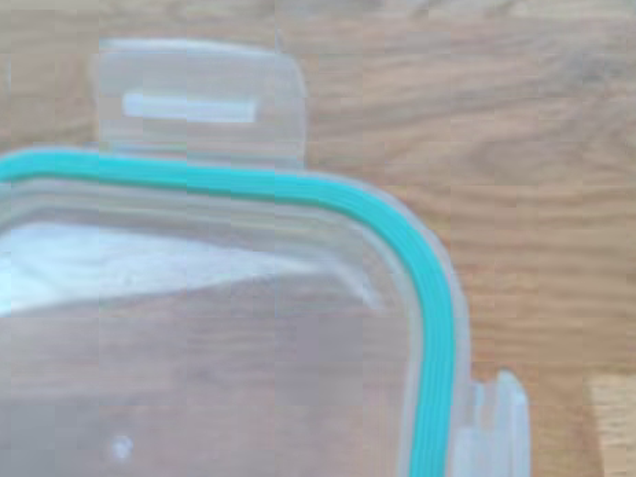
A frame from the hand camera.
Query: Camera distance of the lid at (180, 344) in cm? Reply in plain English.
Result: Estimated at 20 cm.
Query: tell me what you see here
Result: a blurry close-up of a clear plastic lid with a teal seal and clip-on flaps, lying on a wood-grain surface.
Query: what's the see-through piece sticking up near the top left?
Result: it's a clear plastic locking flap with a slot-like strip across it.
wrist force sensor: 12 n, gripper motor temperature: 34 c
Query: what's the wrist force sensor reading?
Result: the wrist force sensor reads 12 n.
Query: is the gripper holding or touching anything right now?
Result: no gripper is visible in the picture, so nothing can be seen being held or touched.
